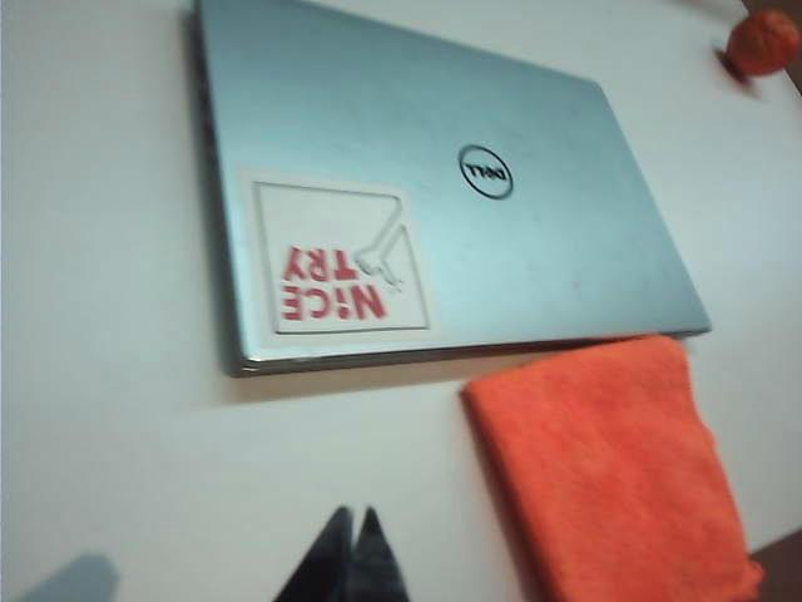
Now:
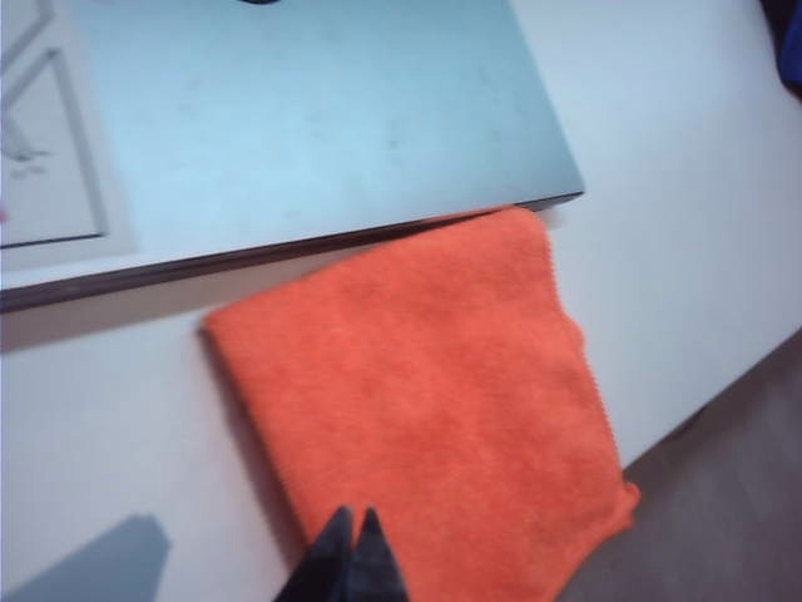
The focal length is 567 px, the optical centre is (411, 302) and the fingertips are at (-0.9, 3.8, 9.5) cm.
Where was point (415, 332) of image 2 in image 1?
[591, 414]
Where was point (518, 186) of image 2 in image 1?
[661, 320]
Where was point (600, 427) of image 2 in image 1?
[730, 509]
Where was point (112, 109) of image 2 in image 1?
[430, 258]
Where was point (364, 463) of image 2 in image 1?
[562, 495]
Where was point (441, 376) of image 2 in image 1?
[609, 448]
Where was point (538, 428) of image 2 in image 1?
[681, 499]
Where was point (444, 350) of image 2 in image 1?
[611, 430]
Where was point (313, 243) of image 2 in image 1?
[528, 345]
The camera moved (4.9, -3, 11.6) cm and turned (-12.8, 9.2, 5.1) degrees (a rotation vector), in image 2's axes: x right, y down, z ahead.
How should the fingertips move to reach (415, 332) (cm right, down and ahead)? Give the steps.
Same point in image 1: (591, 414)
Lens distortion: small
Without the rotation = (591, 414) rotated by (12.8, -9.2, -5.1) degrees = (496, 272)
Disparity in x = 496 − 415 = 81 px
Pixels from centre = 496 − 411 = 85 px
Depth = (focal length × move right − pixels from centre × move ahead) / disparity = (567 × 4.9 − 85 × 11.6) / 81 = (2778.3 − 986) / 81 = 1792.3 / 81 = 22.1 cm
Right of the camera = (x − centre x) × depth / focal length = (415 − 411) × 22.1 / 567 = 0.2 cm
Down from the camera = (y − centre y) × depth / focal length = (332 − 302) × 22.1 / 567 = 1.2 cm
From the fingertips = (right, down, depth) − fingertips = (0.2, 1.2, 22.1) − (-0.9, 3.8, 9.5) = (1.1, -2.6, 12.6) cm
Is that point where the fingertips would close? no
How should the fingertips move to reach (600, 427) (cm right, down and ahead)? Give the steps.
Same point in image 1: (730, 509)
Lens distortion: small
Without the rotation = (730, 509) rotated by (12.8, -9.2, -5.1) degrees = (617, 343)
Disparity in y = 343 − 427 = -84 px
Pixels from centre = 343 − 302 = 41 px
Depth = (focal length × move down − pixels from centre × move ahead) / disparity = (567 × (-3) − 41 × 11.6) / (-84) = (-1701 − 475.6) / (-84) = -2176.6 / (-84) = 25.9 cm
Right of the camera = (x − centre x) × depth / focal length = (600 − 411) × 25.9 / 567 = 8.6 cm
Down from the camera = (y − centre y) × depth / focal length = (427 − 302) × 25.9 / 567 = 5.7 cm
From the fingertips = (right, down, depth) − fingertips = (8.6, 5.7, 25.9) − (-0.9, 3.8, 9.5) = (9.5, 1.9, 16.4) cm
Is that point where the fingertips would close? no
